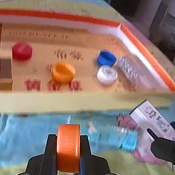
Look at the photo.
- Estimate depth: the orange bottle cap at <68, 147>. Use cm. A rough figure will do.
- 10 cm.
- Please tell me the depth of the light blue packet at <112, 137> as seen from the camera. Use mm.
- 203 mm.
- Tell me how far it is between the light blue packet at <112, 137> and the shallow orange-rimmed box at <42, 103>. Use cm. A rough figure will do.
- 8 cm.
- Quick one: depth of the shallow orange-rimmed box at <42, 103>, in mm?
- 203 mm.
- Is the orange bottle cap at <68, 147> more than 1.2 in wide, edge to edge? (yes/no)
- No.
